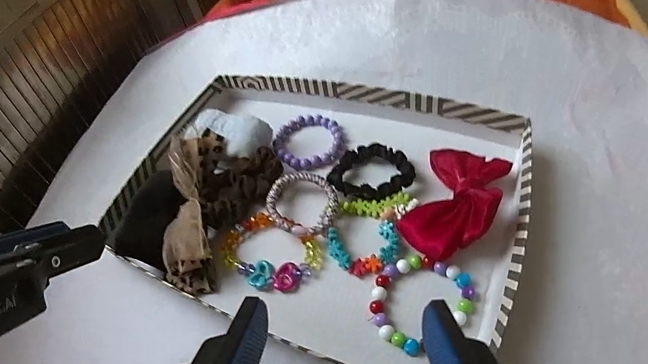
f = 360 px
Measuring sideways from the red bow, which edge of the frame, right or left, could a ruler reach only in the longest distance?
Answer: left
To push the red bow off the nearer of the photo's left and right edges, which side of it do I poke, left or right?
Answer: left
